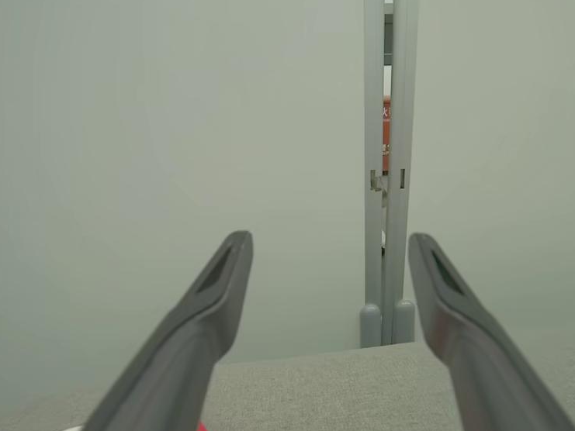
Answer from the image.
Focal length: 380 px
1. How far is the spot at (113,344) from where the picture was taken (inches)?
Around 27.1 inches.
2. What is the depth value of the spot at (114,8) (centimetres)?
Roughly 53.2 centimetres.
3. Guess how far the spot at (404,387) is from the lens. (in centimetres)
The camera is 33.9 centimetres from the spot at (404,387).
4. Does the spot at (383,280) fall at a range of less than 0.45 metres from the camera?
no
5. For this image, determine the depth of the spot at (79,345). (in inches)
Close to 27.0 inches.
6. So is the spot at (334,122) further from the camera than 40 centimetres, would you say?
yes
